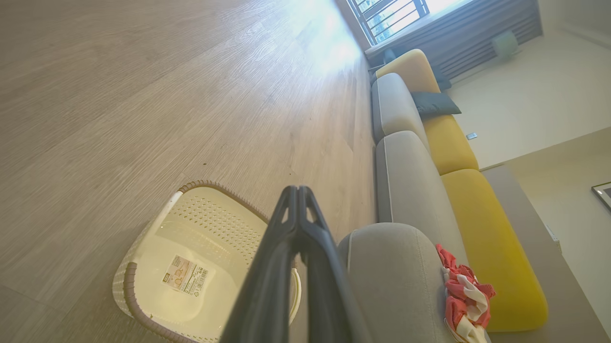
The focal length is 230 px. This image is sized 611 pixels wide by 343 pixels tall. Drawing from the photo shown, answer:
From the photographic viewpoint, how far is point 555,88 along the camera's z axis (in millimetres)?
2458

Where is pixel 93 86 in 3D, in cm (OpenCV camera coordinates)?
(-43.1, -16.0, 46.3)

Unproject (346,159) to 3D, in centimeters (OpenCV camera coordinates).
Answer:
(26.1, -2.5, 139.7)

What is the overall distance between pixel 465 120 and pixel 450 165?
3.946 ft

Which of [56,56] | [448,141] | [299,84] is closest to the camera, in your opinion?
[56,56]

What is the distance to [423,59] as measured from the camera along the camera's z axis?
271.3cm

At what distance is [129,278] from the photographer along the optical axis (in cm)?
28.5

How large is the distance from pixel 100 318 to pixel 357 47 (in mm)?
3497

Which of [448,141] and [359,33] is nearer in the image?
[448,141]

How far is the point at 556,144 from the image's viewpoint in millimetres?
2042

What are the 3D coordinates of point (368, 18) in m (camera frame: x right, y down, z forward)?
(1.019, -2.283, 3.599)

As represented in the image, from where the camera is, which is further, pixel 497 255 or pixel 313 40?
pixel 313 40

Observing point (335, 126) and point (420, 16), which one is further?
point (420, 16)

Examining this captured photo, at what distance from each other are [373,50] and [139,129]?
12.137 feet

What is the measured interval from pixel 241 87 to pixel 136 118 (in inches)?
15.99

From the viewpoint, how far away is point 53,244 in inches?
13.29

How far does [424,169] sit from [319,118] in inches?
29.70

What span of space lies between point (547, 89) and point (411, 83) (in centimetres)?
150.1

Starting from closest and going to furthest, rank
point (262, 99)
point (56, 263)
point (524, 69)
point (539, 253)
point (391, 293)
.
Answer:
point (56, 263) → point (391, 293) → point (262, 99) → point (539, 253) → point (524, 69)

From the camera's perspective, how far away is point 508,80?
2.950 metres

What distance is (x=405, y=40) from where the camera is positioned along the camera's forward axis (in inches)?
134.85

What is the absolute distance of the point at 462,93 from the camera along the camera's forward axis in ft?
10.777

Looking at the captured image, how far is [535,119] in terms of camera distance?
233.5 cm
